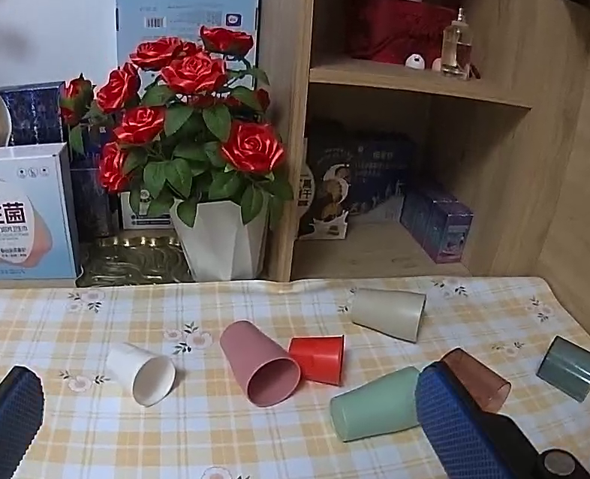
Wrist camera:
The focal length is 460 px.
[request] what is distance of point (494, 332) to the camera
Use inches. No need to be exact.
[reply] That's 28 in.
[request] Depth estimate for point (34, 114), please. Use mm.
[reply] Looks like 701 mm.
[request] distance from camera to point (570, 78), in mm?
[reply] 684 mm from the camera.
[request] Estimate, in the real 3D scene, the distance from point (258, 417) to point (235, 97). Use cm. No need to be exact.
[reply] 39 cm or so.
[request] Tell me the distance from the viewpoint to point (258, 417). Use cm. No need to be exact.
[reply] It's roughly 51 cm from the lens.
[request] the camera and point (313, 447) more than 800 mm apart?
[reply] no
